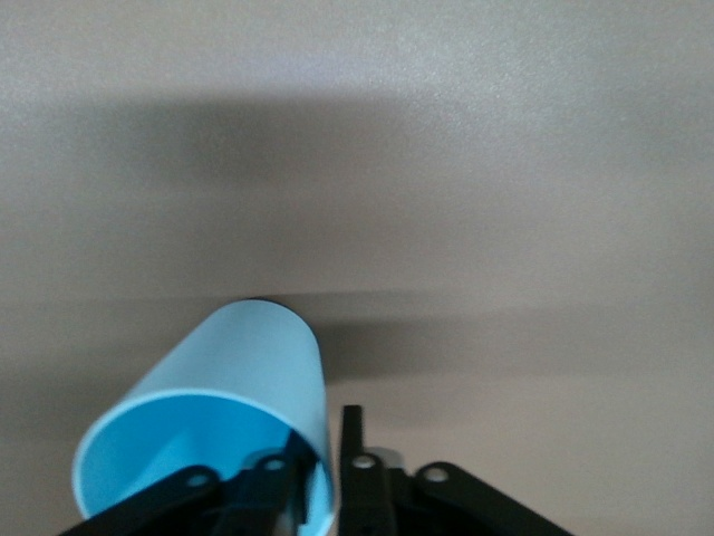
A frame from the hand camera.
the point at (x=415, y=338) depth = 20 centimeters.
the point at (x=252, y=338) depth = 16 centimeters.
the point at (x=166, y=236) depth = 18 centimeters.
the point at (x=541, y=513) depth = 24 centimeters.
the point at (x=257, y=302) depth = 19 centimeters.
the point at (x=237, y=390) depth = 13 centimeters.
